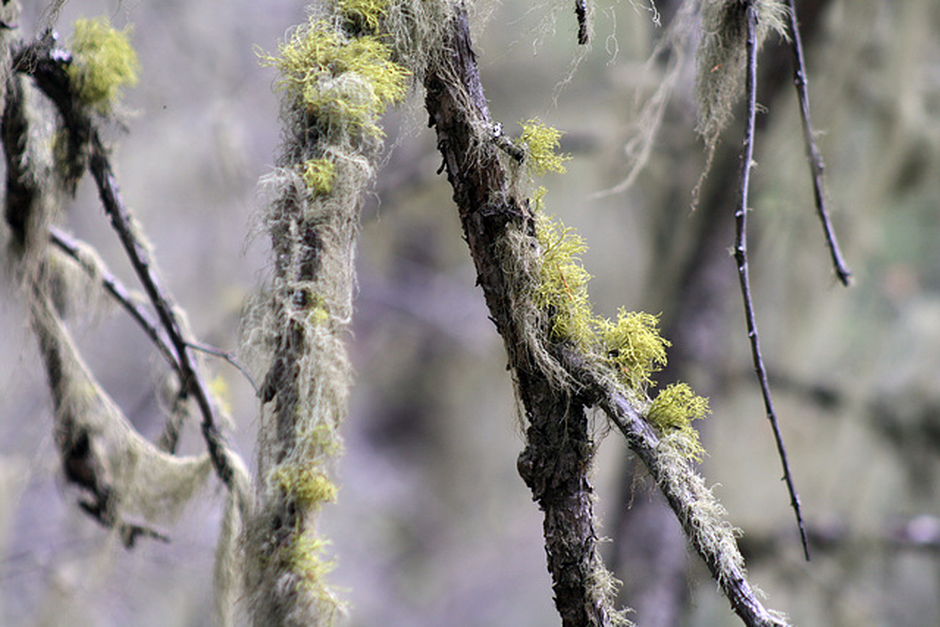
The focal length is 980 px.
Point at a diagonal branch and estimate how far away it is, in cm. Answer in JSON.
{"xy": [132, 244], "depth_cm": 58.5}
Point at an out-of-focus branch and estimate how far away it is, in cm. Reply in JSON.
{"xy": [115, 291], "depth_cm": 66.2}
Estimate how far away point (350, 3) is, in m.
0.46
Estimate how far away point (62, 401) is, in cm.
68.8
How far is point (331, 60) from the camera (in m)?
0.44
